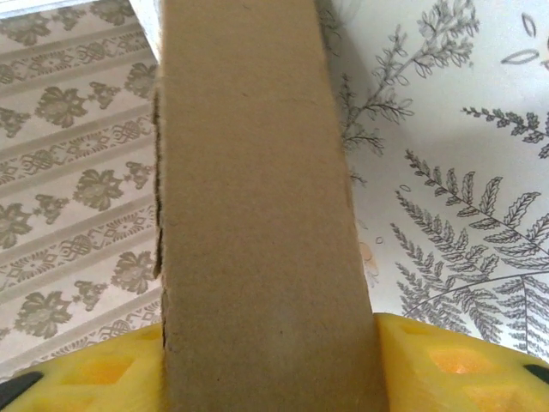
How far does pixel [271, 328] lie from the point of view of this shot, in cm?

7.5 centimetres.

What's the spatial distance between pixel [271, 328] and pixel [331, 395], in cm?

2.0 centimetres.

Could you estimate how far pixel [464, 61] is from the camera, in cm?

8.8 centimetres.

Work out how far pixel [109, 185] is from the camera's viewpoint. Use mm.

521 millimetres.

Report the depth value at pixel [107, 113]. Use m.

0.534 metres.

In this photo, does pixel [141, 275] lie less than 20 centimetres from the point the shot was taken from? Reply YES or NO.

NO.

